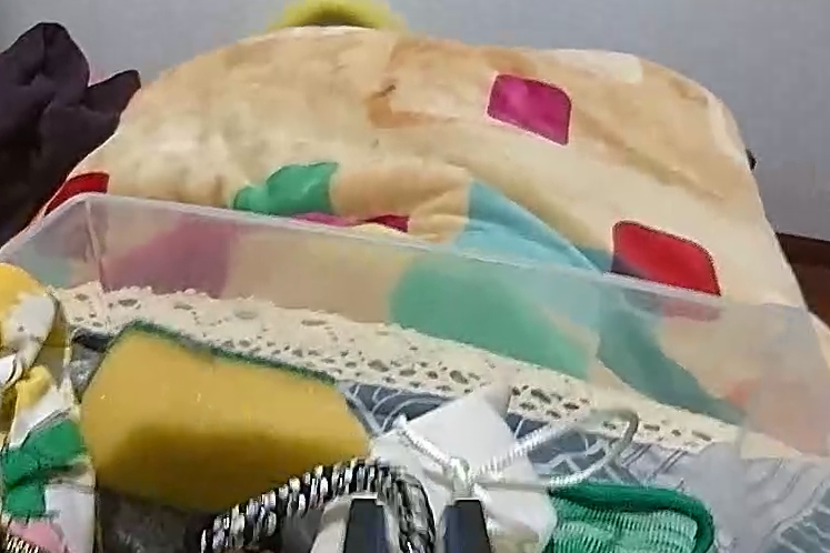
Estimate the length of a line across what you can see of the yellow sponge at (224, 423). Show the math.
True span ≈ 3.7 cm
Edge pixels: (199, 510), (243, 358)
Span in pixels = √((243 - 199)² + (510 - 358)²) = 158 px
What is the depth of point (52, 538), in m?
0.127
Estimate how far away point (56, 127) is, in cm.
62.3
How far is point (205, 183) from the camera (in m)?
0.571
